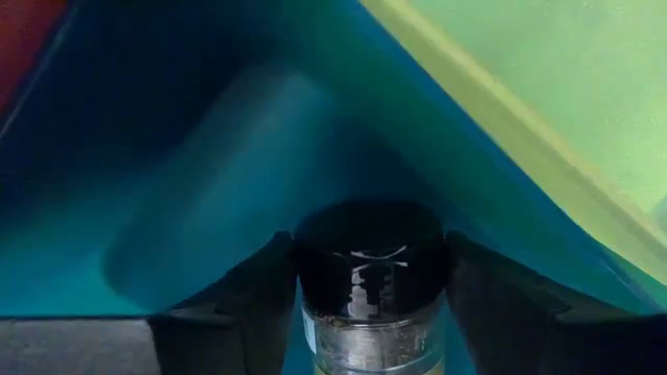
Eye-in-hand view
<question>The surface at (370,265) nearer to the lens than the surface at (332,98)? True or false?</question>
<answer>true</answer>
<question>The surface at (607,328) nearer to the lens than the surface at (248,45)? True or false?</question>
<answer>true</answer>
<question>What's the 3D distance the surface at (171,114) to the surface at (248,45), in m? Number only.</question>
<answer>0.033</answer>
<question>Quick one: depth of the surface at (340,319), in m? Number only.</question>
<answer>0.088</answer>
